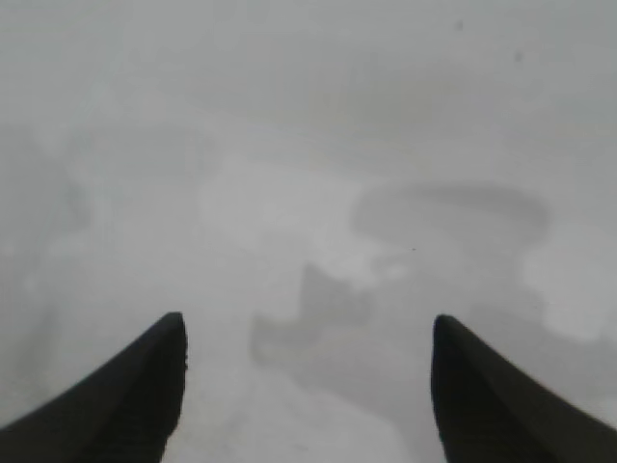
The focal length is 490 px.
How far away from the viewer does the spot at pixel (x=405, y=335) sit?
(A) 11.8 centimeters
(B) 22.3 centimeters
B
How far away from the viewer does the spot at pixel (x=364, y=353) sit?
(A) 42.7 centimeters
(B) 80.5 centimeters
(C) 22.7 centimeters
C
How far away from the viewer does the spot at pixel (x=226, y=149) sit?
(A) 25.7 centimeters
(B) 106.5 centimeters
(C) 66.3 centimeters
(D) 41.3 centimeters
A
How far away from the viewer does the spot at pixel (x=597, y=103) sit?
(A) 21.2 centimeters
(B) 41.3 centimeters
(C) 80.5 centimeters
A
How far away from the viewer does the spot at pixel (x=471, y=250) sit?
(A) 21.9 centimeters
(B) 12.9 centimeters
A
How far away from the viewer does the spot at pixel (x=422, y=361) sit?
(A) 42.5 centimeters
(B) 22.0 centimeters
B
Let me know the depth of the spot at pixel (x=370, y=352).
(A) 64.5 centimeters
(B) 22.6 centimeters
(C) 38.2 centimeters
B
